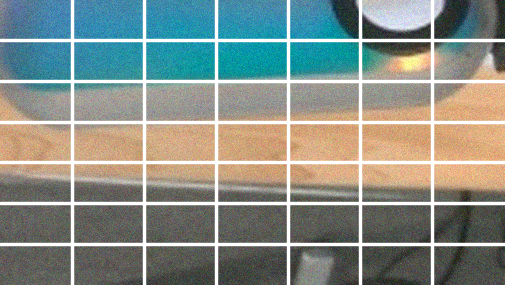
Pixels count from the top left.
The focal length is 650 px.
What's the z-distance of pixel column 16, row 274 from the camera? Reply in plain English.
It's about 1.47 m away.
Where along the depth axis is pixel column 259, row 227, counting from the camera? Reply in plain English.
Around 1.38 m.
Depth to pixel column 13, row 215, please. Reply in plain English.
1.34 m or so.
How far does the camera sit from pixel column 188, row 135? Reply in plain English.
0.32 m, roughly.
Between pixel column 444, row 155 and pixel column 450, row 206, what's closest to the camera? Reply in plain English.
Pixel column 444, row 155 is closer.
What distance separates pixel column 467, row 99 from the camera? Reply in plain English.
Depth: 0.31 m.
